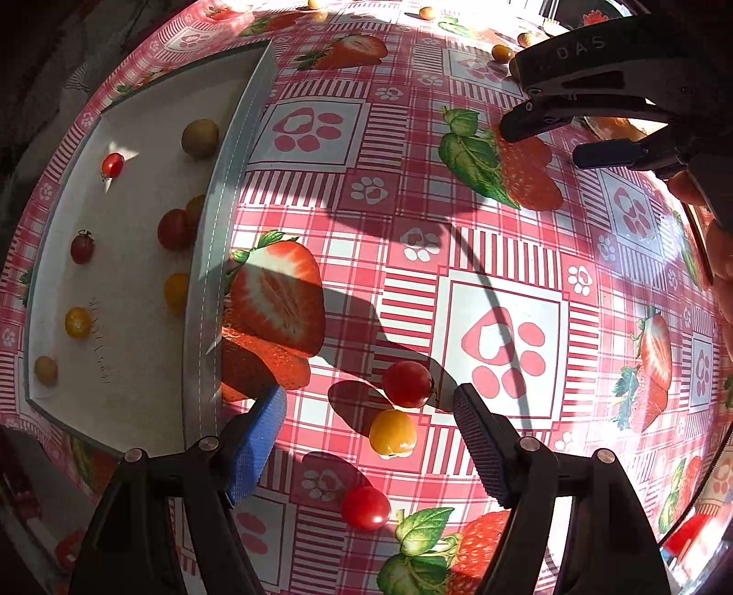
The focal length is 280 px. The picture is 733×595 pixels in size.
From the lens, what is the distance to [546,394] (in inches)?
4.80

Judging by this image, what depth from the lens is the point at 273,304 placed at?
5.24 inches

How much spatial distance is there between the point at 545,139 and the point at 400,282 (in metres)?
0.17

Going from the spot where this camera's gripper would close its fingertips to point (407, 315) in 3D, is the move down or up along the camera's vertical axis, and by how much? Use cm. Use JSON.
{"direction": "up", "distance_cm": 3.3}

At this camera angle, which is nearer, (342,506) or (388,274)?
(342,506)

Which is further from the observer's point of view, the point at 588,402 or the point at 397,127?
the point at 397,127

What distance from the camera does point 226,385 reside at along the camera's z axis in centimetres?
12.6

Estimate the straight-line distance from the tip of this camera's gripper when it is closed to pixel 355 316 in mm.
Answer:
33

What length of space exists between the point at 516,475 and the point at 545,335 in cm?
9.0

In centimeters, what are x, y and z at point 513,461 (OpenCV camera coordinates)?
(4.2, 4.3, 6.6)

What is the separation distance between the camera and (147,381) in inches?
4.79

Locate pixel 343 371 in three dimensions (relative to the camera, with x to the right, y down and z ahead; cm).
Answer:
(-1.2, 2.7, 12.7)

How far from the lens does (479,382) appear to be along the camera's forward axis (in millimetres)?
124

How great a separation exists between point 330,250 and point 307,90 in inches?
5.57

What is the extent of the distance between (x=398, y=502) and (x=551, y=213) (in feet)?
0.60

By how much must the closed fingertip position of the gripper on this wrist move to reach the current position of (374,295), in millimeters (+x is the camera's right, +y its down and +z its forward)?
(2, -43, 2)

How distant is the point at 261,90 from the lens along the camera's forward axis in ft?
0.47

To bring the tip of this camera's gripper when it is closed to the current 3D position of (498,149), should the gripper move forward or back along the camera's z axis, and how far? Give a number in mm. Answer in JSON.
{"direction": "forward", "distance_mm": 19}

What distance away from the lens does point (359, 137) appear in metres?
0.15

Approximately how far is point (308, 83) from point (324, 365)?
20.8 centimetres

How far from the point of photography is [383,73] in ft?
0.55

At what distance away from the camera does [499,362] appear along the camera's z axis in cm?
12.6

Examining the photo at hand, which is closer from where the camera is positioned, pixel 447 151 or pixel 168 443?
pixel 168 443

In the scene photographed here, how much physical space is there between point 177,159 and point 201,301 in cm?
13.4

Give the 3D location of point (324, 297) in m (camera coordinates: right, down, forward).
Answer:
(-0.021, -0.007, 0.133)
